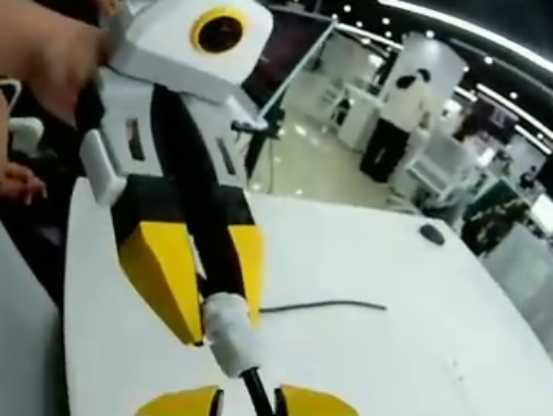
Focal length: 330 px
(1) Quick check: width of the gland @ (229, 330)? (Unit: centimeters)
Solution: 1.9
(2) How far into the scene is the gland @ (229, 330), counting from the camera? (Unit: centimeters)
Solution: 11.9
